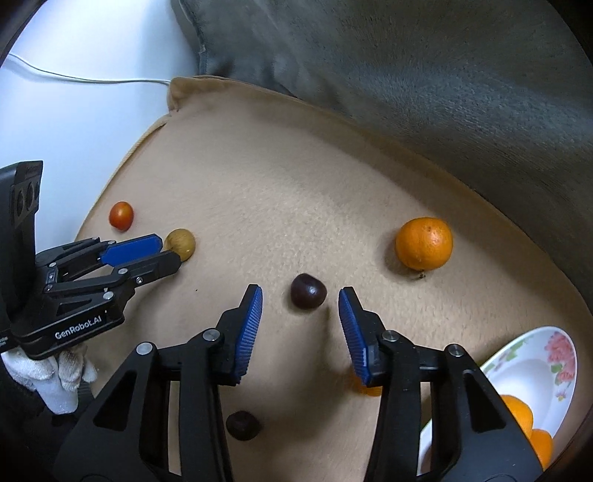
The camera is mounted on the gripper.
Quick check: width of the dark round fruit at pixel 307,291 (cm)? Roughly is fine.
2 cm
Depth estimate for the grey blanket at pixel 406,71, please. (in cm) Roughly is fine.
9 cm
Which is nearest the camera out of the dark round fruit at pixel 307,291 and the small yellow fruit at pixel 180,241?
the dark round fruit
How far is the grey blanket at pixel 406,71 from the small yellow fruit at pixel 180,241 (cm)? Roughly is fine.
19 cm
